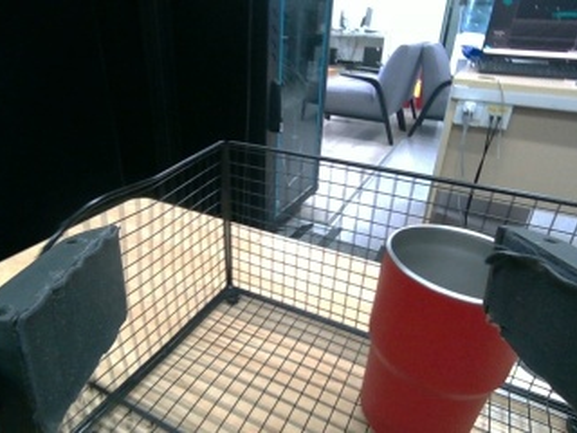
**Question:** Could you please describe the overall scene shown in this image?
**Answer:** A red cup with a metallic rim is positioned at a black wire basket on a wooden surface, with dark gripper fingers visible at both sides. In the background there are grey chairs, a desk with a screen, and a light-coloured floor, while a dark area fills the upper left.

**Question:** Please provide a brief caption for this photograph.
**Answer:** Gripper's view of a red cup and wire basket

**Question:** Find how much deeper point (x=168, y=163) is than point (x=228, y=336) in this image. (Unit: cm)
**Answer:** 115.4

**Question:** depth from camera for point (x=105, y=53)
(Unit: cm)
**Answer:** 123.2

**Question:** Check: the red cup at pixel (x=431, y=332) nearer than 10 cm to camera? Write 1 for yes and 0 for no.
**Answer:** 0

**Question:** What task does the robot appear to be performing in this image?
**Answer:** The gripper appears to be either placing an item into a container or picking it up from there.

